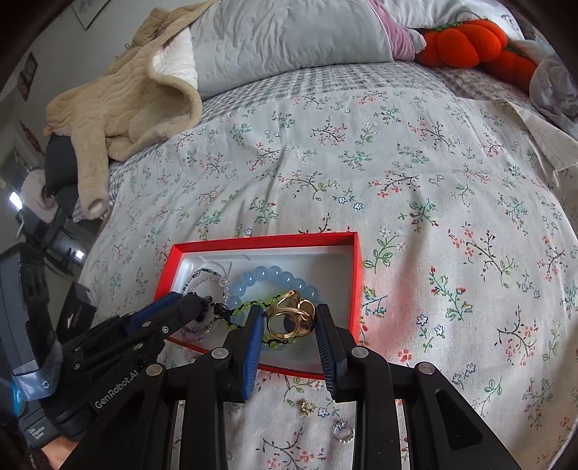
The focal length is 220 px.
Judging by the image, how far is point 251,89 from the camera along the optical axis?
47.0 centimetres

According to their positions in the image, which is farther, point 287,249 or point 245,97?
point 245,97

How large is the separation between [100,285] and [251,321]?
16.39 inches

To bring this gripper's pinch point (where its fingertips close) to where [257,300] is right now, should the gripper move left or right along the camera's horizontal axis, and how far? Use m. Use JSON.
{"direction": "left", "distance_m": 0.025}

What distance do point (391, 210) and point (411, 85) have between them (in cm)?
29.5

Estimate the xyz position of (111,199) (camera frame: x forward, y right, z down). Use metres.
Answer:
(0.586, -0.637, -0.197)

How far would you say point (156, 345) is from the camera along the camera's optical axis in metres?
0.110

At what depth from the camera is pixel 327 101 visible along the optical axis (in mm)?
300

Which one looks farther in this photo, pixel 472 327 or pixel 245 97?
pixel 245 97

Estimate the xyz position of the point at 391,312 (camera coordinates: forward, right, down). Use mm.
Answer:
(162, 82, 46)

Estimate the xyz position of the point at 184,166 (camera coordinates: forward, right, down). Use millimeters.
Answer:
(408, -224, -186)

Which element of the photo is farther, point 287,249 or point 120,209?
point 120,209

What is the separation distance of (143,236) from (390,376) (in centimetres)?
39.5

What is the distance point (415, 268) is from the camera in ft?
0.550

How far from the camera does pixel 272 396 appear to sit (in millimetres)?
154

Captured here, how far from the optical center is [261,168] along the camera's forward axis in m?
0.328

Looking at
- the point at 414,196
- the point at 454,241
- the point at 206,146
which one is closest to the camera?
the point at 454,241

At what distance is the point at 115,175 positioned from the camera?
0.593 meters

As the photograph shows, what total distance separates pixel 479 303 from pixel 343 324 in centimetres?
12.7

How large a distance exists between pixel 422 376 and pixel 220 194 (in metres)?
0.326

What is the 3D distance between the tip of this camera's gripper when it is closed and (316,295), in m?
0.024

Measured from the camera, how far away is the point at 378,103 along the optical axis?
0.271 meters

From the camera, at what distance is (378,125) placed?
27.2cm

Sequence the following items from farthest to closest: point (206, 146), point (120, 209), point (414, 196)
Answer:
point (120, 209) > point (206, 146) > point (414, 196)

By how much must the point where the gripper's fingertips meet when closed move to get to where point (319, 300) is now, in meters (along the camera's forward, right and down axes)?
(0.013, 0.018, -0.007)

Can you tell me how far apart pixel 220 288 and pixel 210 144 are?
32.5 centimetres

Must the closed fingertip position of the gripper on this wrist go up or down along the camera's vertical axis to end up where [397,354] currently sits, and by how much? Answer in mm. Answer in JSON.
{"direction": "down", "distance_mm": 38}
